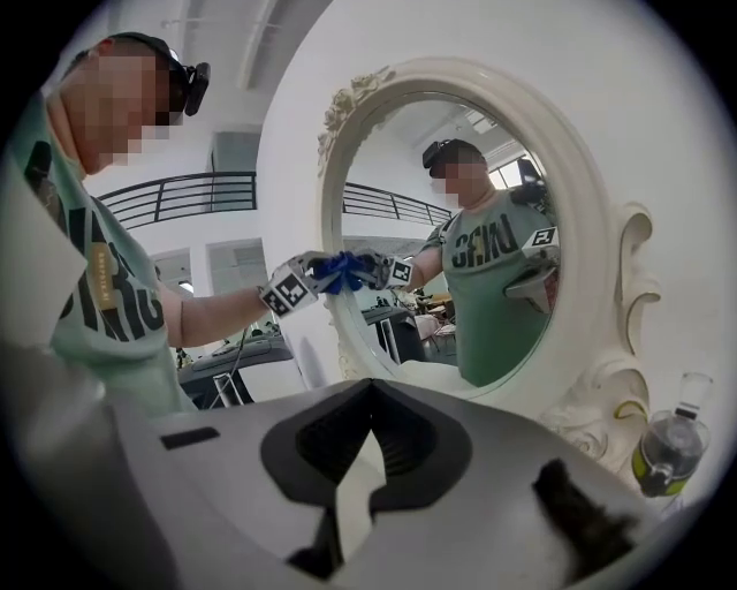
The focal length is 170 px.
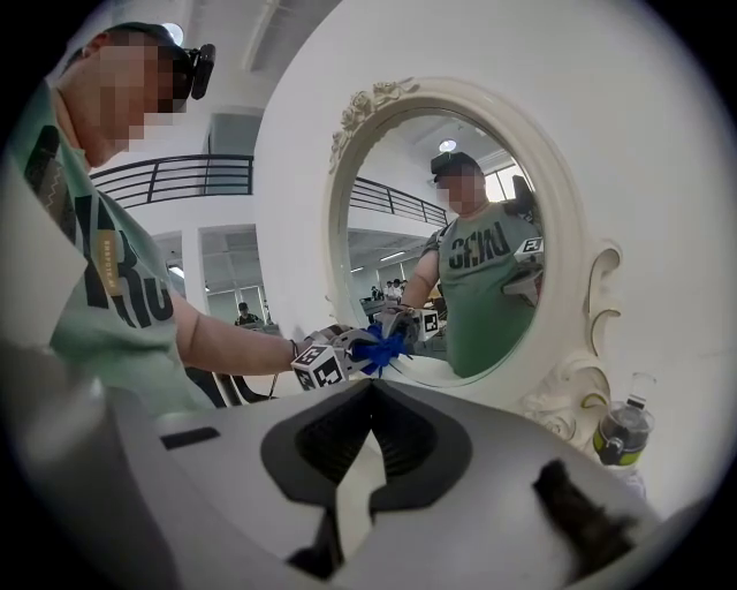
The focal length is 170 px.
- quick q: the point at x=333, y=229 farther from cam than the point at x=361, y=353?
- yep
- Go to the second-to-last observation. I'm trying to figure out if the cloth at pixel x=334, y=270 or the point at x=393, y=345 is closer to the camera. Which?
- the cloth at pixel x=334, y=270
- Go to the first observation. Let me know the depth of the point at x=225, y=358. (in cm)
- about 58.6 cm
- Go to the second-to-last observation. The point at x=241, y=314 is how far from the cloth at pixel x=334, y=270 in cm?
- about 23.8 cm
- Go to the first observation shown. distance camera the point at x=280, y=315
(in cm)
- about 31.4 cm
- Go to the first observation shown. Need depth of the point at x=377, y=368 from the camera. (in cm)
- about 39.6 cm
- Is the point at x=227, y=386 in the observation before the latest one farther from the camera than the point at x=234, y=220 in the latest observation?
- nope
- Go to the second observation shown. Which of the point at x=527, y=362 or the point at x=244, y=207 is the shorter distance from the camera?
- the point at x=527, y=362
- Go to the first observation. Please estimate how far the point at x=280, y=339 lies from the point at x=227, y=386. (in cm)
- about 36.2 cm
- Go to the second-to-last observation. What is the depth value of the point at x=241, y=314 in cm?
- about 33.2 cm
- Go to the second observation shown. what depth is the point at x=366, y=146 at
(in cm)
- about 35.4 cm
